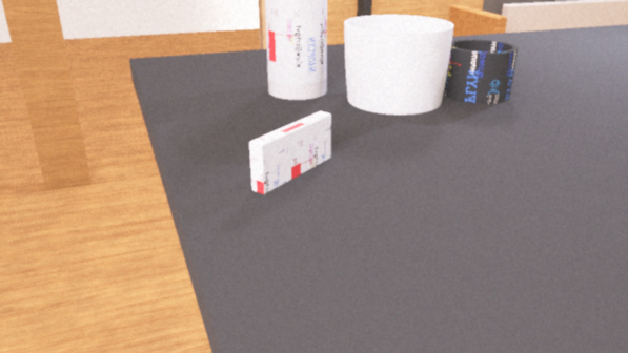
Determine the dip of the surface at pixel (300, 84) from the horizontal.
89 deg.
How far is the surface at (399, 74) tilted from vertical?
4 deg.
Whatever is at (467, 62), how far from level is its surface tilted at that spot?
90 deg.
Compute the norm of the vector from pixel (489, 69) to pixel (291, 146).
24.2 cm.
